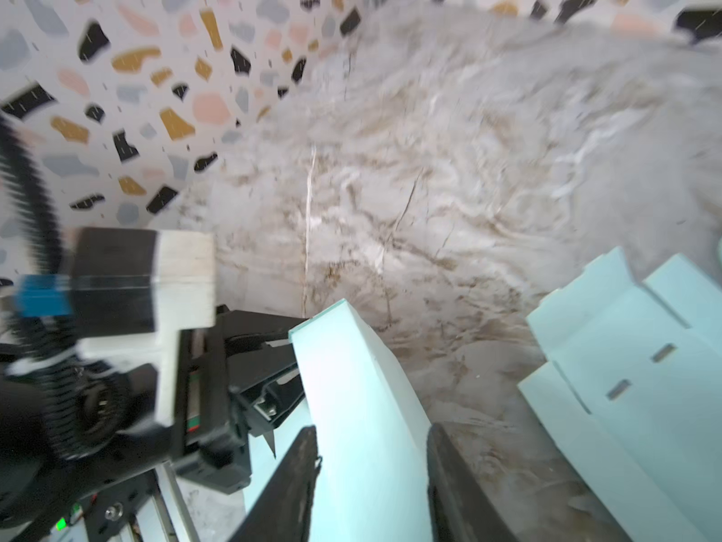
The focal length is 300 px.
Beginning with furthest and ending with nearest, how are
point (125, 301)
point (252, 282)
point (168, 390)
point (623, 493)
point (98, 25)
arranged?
point (98, 25) → point (252, 282) → point (623, 493) → point (168, 390) → point (125, 301)

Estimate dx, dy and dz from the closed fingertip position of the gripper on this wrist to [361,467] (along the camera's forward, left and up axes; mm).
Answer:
(38, 2, -30)

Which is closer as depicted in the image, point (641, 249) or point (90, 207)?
point (641, 249)

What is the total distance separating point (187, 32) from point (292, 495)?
61.7cm

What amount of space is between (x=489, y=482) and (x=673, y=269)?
219mm

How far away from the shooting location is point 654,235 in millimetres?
266

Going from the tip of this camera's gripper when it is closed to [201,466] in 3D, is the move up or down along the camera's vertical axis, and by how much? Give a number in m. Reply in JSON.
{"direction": "down", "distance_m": 0.038}

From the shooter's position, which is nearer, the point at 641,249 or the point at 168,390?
the point at 168,390

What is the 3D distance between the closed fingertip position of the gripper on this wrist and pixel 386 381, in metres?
0.055

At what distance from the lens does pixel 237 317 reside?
0.192m

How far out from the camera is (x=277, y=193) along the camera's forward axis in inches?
17.35

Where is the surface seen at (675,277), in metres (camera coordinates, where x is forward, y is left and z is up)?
(0.239, -0.256, -0.005)

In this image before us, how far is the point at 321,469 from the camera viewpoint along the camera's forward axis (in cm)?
13.8

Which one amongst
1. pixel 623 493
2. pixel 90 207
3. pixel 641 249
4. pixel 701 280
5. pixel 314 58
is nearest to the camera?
pixel 623 493

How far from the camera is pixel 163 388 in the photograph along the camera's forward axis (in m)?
0.148

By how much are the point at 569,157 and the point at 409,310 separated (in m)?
0.237

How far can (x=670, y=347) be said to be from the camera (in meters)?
0.229

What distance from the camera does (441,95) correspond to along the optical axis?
426 mm

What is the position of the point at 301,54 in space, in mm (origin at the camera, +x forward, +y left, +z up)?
(600, 116, 398)

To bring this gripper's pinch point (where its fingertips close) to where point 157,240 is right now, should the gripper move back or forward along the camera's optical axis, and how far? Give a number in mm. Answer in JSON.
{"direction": "forward", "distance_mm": 30}

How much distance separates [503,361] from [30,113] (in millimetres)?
640

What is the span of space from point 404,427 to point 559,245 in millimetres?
248

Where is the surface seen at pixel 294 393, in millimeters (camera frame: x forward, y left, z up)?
(205, 43, -76)

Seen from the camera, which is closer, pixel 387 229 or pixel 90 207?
pixel 387 229

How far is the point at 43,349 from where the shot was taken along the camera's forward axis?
0.123m

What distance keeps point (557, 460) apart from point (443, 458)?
0.212 metres

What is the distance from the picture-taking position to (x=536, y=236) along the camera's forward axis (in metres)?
0.299
